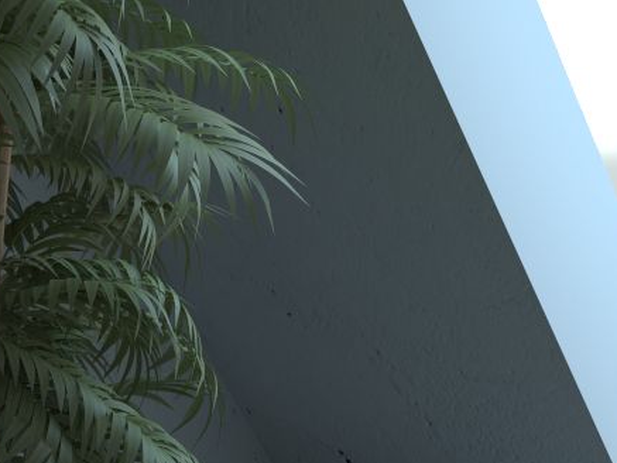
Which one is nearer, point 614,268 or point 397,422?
point 614,268

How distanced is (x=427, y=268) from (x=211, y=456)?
1.07m

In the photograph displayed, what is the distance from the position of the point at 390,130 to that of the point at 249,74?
0.62 metres

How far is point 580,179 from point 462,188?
303mm

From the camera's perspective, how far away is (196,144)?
4.10 feet

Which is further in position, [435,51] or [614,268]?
[614,268]

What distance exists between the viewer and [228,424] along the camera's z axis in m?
3.35

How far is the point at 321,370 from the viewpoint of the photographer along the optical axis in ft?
9.85

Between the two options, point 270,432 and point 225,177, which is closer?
point 225,177

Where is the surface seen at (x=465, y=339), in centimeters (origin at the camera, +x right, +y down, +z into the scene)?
(31, 22, 259)

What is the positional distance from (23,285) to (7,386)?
16 centimetres

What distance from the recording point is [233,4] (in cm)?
232

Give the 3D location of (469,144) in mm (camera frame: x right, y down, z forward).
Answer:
(279, -152, 2213)

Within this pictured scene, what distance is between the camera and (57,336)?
169cm

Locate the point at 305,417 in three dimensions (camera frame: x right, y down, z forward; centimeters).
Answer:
(-1, 47, 320)

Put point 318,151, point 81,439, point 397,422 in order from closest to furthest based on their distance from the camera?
point 81,439, point 318,151, point 397,422

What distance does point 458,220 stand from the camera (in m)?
2.36

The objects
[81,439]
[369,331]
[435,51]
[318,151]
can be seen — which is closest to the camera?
[81,439]

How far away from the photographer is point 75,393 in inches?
55.4

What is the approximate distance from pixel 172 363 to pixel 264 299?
400mm

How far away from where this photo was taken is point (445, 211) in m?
2.37

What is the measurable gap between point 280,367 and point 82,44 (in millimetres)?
2038

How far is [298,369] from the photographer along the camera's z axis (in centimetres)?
306
